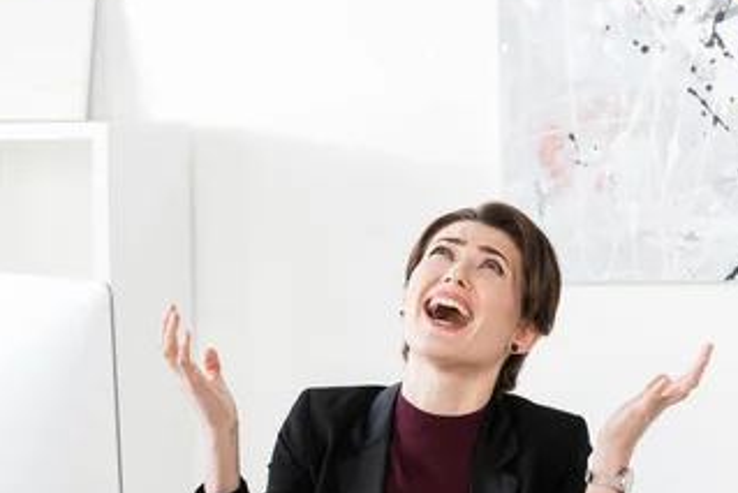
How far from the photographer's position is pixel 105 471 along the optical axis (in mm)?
2021

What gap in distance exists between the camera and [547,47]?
372 cm

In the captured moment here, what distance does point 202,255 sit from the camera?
12.9 feet

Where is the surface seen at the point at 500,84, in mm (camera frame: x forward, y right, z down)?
(3746, 258, -316)

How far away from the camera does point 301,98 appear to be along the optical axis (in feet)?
12.8

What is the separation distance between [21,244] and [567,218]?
3.82 feet

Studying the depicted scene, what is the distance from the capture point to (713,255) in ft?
11.9

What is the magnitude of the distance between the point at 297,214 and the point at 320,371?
0.32m

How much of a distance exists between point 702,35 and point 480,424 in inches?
49.7

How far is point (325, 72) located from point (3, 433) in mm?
1892

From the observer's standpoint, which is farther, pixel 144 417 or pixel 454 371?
pixel 144 417

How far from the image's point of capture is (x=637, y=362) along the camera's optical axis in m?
3.71

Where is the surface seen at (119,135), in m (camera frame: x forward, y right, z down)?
(3.65, -0.48, -0.21)

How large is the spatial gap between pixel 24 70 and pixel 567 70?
1.12m

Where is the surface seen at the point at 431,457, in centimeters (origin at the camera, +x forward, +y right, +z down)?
(265, 9, 29)

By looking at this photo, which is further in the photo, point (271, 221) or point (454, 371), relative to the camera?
point (271, 221)

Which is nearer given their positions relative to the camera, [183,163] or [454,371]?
[454,371]

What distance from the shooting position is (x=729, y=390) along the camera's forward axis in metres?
3.66

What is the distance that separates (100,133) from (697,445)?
4.23 ft

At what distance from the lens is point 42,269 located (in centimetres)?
402

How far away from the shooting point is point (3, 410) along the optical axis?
2.09 m
